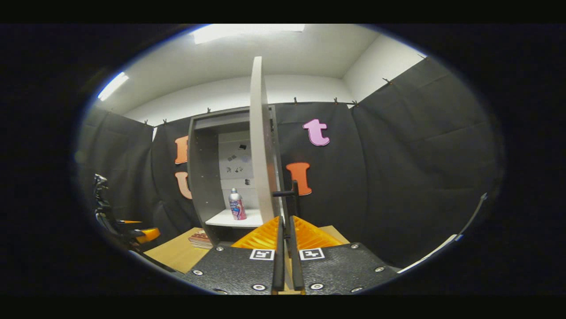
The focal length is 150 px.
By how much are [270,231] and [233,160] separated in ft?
3.050

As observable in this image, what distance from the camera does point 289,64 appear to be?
1792 millimetres

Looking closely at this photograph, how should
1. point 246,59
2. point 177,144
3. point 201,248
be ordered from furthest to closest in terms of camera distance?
point 246,59 > point 177,144 > point 201,248

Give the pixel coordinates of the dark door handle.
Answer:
(293,192)

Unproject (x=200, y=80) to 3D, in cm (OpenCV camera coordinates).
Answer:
(-147.7, -166.0, 176.7)

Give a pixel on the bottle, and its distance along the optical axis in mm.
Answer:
(237, 204), 678 mm

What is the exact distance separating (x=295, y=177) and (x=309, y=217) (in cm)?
42.7

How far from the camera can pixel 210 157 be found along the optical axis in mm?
800

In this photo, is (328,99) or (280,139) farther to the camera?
(328,99)

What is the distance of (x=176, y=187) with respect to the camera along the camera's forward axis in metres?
1.070

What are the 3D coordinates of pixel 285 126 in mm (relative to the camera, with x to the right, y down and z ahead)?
(19, -372, 1226)

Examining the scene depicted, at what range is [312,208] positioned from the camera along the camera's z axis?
1.132 metres

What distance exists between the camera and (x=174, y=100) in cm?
176.2

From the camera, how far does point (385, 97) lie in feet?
2.830

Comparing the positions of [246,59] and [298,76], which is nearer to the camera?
[246,59]

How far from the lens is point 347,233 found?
1.092 metres

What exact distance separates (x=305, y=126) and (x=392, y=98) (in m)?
0.871

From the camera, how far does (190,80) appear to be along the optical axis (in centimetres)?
165.5

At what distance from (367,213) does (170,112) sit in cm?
330.3
